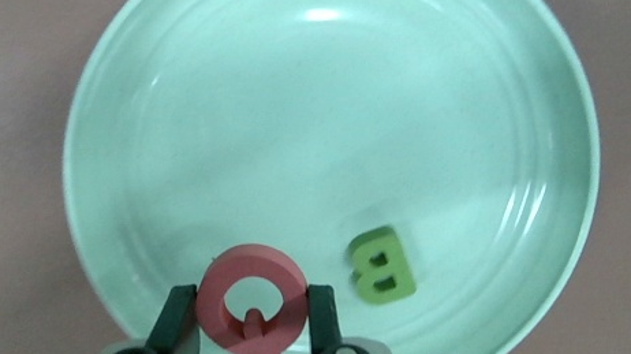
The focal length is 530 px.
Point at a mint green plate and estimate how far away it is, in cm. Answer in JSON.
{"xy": [327, 77], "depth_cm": 21.0}
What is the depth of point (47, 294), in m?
0.23
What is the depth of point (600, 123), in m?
0.22
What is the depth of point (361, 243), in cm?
22.1
